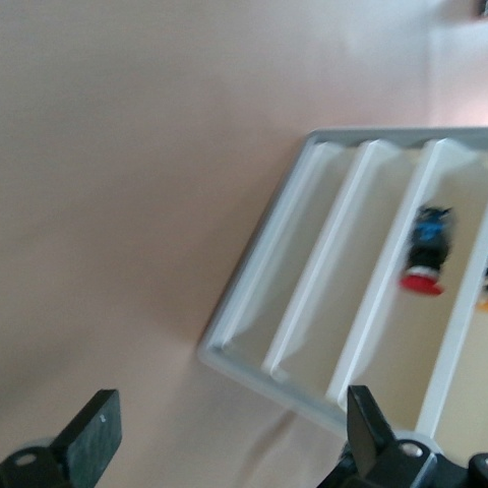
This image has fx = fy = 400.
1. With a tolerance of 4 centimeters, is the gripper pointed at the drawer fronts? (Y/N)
N
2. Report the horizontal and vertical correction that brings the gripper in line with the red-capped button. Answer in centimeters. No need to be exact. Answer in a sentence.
Move the gripper 16 centimeters right and 4 centimeters up.
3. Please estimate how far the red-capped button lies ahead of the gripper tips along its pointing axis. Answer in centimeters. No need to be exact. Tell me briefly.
Something like 19 centimeters.
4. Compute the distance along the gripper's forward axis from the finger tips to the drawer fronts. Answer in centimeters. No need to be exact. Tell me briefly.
Close to 22 centimeters.
